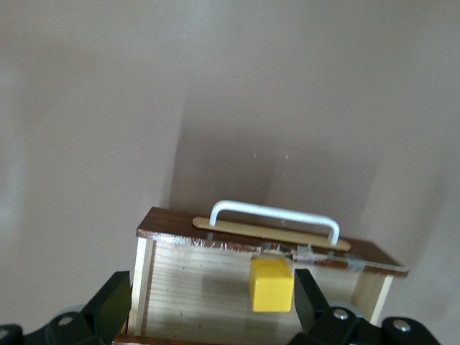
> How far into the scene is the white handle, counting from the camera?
33.9 cm
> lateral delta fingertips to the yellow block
6.0 cm to the right
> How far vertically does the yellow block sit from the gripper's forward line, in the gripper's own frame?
8.8 cm down
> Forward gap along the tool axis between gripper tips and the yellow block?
16.9 cm
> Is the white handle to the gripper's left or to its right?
Right
